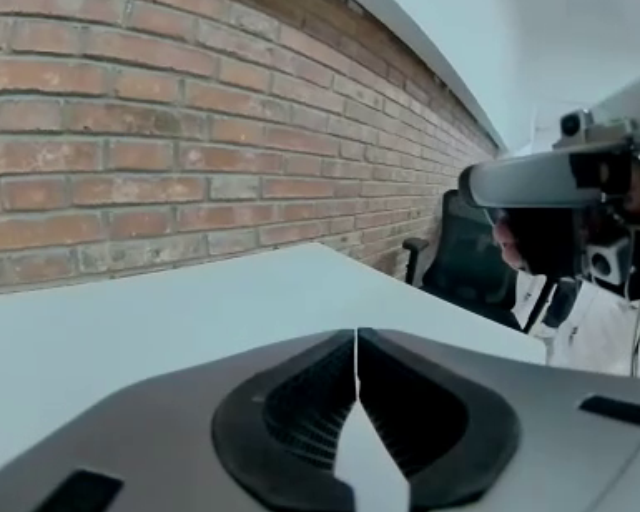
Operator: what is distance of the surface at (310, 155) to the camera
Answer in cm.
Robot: 59 centimeters.
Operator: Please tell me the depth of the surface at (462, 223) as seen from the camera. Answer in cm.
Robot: 117 centimeters.
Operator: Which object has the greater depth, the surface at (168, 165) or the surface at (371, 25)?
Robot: The surface at (371, 25).
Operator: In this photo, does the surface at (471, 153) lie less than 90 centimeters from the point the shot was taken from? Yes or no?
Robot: No.
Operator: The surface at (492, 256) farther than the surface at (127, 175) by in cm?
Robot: 72 centimeters.
